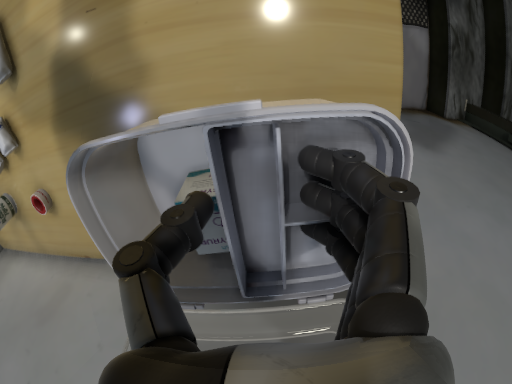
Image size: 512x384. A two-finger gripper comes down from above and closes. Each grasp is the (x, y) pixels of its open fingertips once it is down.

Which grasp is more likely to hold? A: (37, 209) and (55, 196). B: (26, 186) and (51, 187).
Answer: A

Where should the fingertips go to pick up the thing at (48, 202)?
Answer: [[32, 184], [55, 214]]

